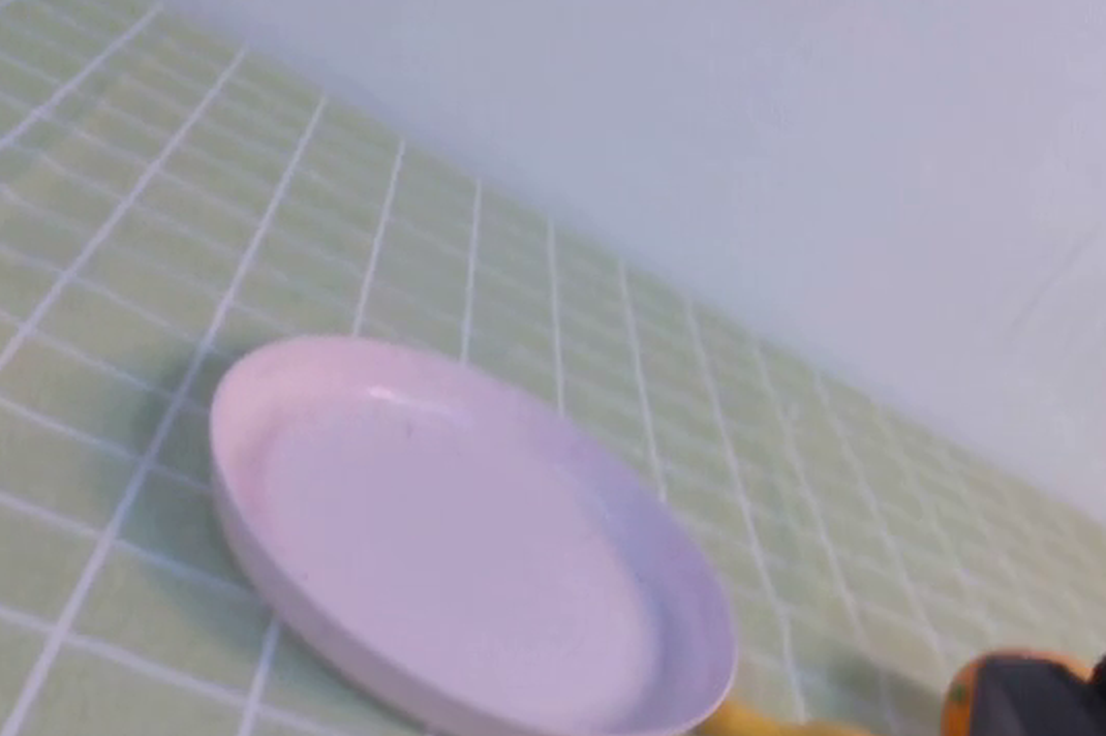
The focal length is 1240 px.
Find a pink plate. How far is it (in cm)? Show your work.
Pixel: (447, 540)
Edge pixels: (218, 390), (703, 714)
Size in the image = sqrt((703 - 218)^2 + (714 - 390)^2) = 583 px
Actual size: about 18.0 cm
Depth = focal length * actual size / size in the image = 1240 * 18.0 / 583 = 38.3 cm
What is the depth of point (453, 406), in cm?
47.7
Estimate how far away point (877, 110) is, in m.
0.724
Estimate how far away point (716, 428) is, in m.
0.634
